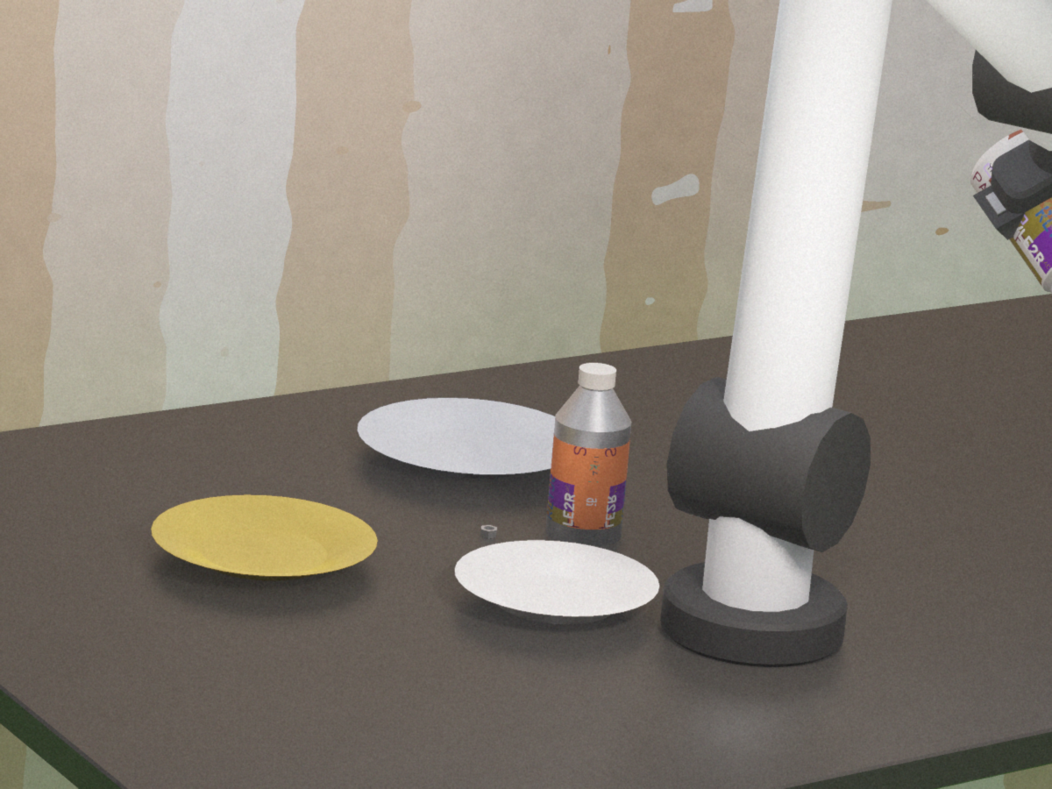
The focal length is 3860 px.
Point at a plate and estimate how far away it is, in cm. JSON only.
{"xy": [557, 580], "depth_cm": 306.2}
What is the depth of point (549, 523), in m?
3.166
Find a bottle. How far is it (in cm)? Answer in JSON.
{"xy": [589, 462], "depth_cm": 312.8}
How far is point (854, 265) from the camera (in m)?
3.967
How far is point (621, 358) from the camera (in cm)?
363.5
